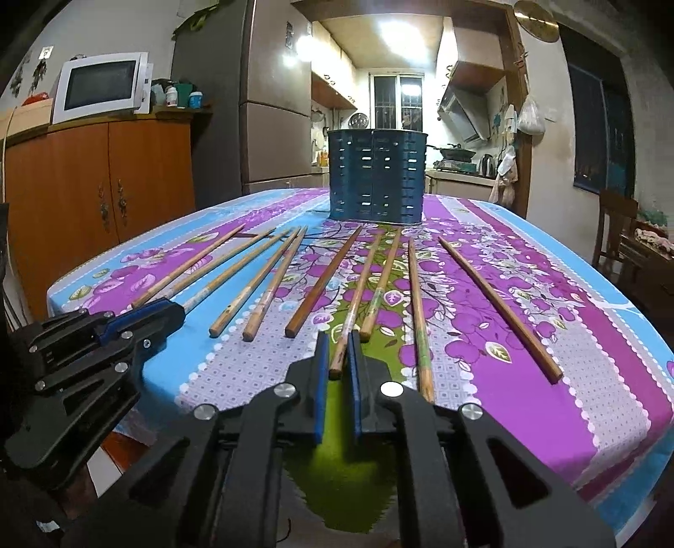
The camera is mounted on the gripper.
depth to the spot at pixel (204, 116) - 88.2 centimetres
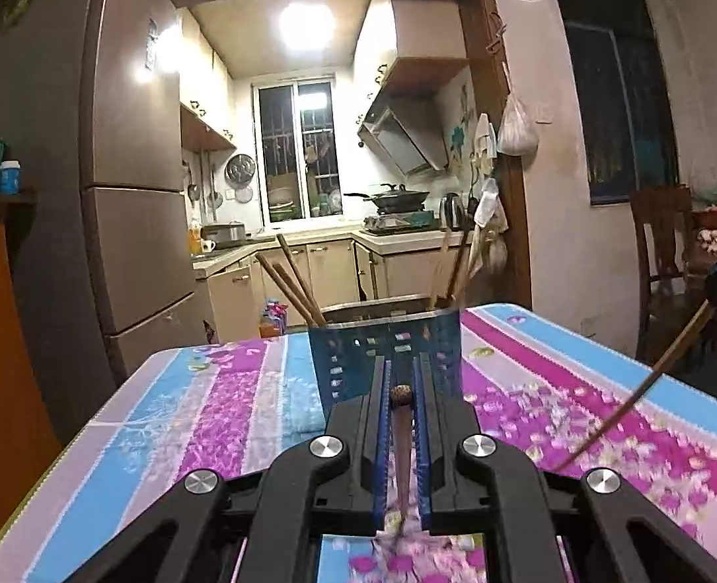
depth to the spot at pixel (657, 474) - 25.5 centimetres
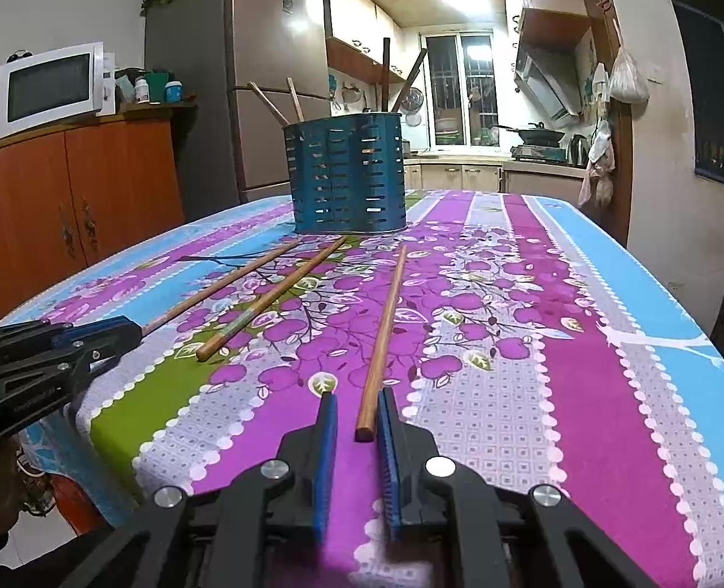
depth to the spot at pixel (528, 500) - 6.3 centimetres
